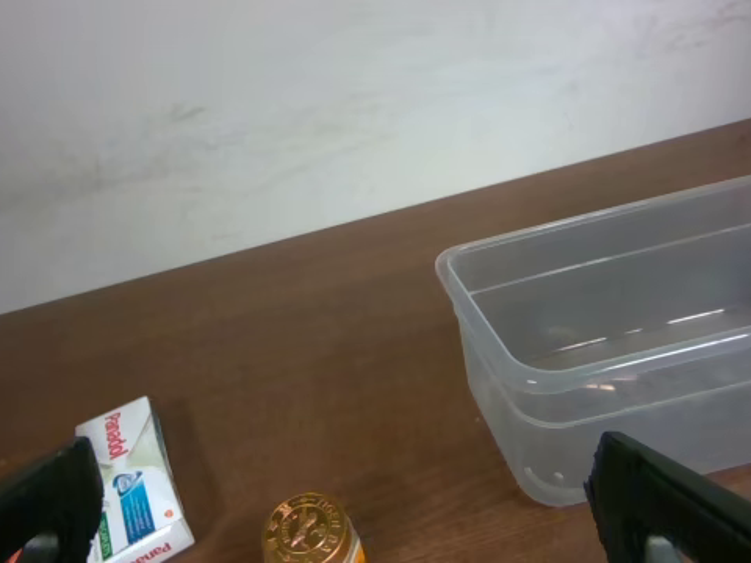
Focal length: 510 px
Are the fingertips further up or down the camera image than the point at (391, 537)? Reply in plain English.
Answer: The fingertips are further up in the camera image.
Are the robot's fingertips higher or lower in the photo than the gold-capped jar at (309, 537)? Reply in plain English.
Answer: The robot's fingertips are higher in the photo.
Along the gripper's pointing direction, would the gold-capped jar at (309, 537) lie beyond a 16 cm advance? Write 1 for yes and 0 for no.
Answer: 0
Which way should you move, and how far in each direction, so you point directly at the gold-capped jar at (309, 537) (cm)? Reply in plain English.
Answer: About 1.7 cm left and 12.2 cm down.
